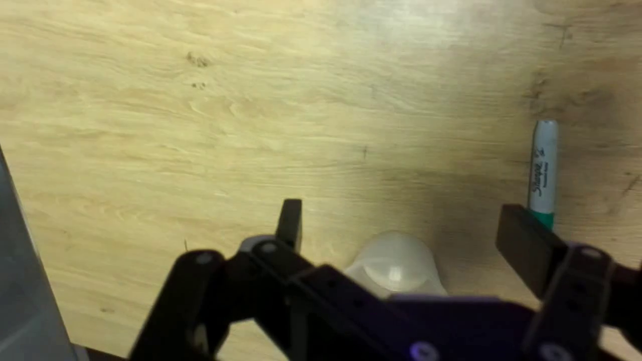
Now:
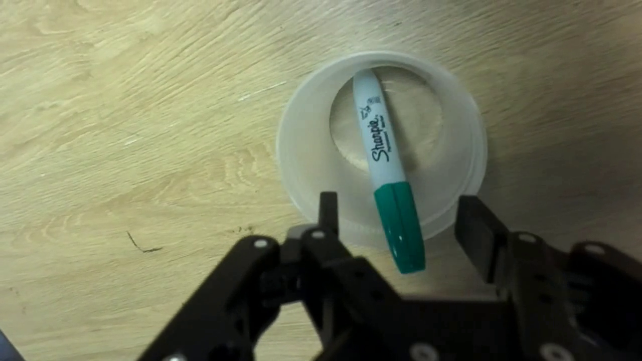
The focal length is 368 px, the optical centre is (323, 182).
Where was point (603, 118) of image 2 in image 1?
hidden
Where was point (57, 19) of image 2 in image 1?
[208, 108]
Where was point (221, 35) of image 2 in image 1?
[316, 174]
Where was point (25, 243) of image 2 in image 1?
[96, 211]
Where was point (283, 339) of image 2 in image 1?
[262, 343]
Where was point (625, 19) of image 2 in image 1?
hidden
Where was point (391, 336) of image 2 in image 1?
on the gripper
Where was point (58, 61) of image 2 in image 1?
[194, 129]
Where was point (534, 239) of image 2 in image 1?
on the gripper
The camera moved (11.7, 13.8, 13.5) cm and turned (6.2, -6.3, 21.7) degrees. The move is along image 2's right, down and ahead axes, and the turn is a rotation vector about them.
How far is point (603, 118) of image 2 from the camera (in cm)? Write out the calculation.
Same point in image 1: hidden, so can't triangulate
Depth ≈ 24.2 cm
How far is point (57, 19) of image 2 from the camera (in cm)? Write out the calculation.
Same point in image 1: (208, 108)
Lens distortion: small
Without the rotation = (208, 108) rotated by (-6.2, 6.3, -21.7) degrees = (240, 188)
Disparity in x = 240 - 57 = 183 px
Pixels from centre = 240 - 323 = -83 px
Depth = (focal length × move right - pixels from centre × move ahead) / disparity = (368 × 11.7 - (-83) × 13.5) / 183 = (4305.6 - (-1120.5)) / 183 = 5426.1 / 183 = 29.7 cm
